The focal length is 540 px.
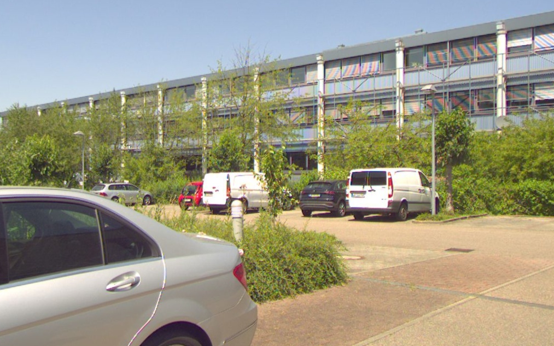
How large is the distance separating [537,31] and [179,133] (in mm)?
25936

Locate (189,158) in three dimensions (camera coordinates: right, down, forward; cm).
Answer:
(-781, -128, 4763)

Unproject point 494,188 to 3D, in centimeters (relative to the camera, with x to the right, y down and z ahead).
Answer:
(846, 58, 2359)

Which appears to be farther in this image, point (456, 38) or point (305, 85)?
point (305, 85)

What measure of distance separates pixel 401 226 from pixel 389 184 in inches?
98.9

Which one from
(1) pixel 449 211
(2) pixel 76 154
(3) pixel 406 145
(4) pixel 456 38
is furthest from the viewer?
(2) pixel 76 154

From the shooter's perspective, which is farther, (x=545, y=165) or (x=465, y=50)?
(x=465, y=50)

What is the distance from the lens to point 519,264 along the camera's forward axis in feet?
34.4

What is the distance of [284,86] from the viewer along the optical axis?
4347 centimetres

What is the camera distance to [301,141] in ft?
140

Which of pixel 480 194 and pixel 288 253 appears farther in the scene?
pixel 480 194

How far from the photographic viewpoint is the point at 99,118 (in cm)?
4326

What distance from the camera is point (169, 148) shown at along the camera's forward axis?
44.1 metres

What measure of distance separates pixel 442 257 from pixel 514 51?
26356mm

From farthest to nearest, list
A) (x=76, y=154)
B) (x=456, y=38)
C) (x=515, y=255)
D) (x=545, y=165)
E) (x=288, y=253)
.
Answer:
(x=76, y=154) > (x=456, y=38) > (x=545, y=165) > (x=515, y=255) > (x=288, y=253)

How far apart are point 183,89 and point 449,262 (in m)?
39.0

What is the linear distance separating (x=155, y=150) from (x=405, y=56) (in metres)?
17.9

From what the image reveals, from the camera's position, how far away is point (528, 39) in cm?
3374

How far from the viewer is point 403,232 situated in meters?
16.2

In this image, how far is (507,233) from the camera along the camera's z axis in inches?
627

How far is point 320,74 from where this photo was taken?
4096cm

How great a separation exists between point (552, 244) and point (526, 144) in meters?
10.4

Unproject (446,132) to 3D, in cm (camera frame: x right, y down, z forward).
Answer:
(600, -144, 2115)
